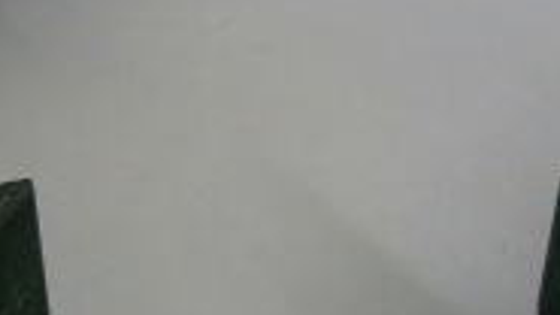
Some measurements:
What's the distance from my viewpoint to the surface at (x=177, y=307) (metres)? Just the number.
0.17
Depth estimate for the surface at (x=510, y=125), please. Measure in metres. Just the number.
0.18
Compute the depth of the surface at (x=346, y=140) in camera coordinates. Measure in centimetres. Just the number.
19
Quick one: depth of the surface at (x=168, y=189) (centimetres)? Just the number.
20
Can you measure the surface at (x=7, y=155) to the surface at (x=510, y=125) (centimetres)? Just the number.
17
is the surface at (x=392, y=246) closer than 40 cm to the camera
yes
